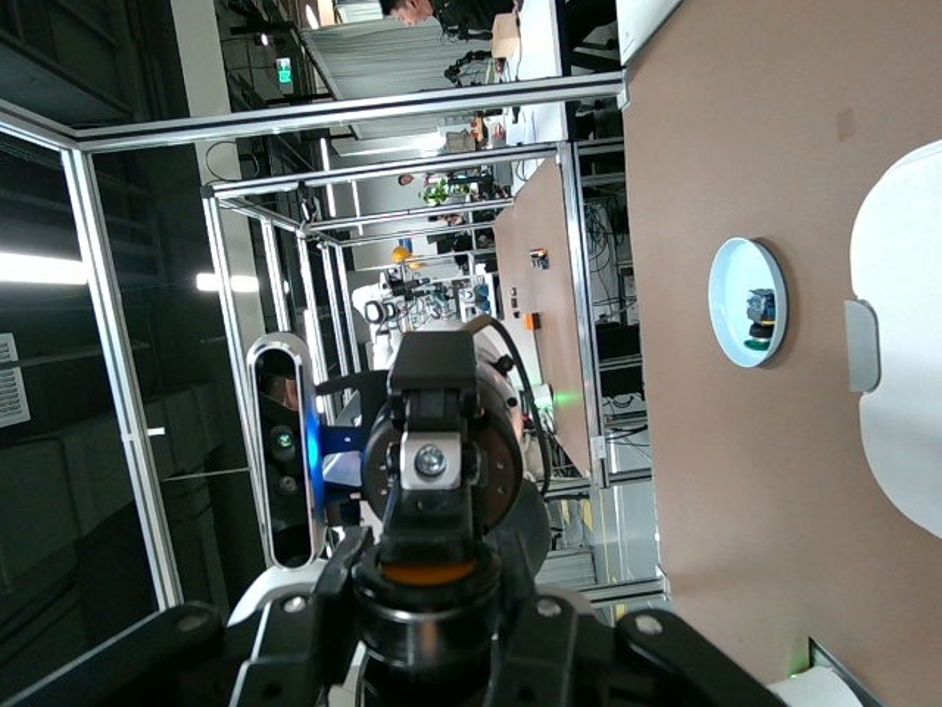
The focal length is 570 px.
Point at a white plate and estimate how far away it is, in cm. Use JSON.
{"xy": [744, 265], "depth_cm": 79.0}
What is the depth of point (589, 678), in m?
0.105
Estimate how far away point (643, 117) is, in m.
1.130
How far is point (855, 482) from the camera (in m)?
0.627
